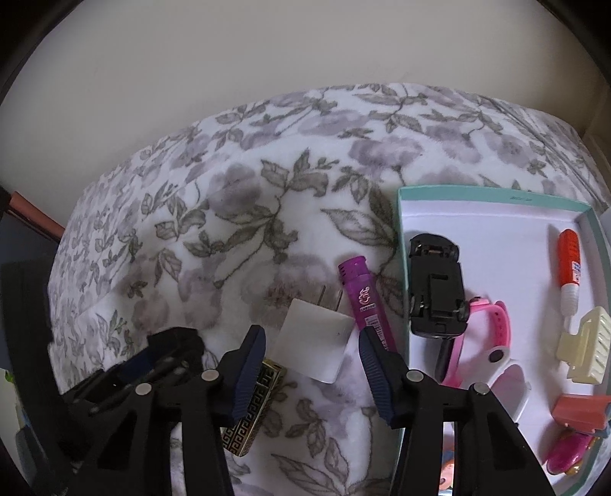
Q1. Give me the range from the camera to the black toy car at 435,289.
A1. roughly 11.6 cm

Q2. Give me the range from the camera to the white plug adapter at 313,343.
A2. roughly 13.3 cm

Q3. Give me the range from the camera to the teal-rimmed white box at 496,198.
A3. roughly 13.3 cm

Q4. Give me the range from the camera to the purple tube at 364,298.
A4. roughly 14.7 cm

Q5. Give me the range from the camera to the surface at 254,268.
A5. roughly 18.6 cm

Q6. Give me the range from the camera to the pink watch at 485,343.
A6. roughly 12.0 cm

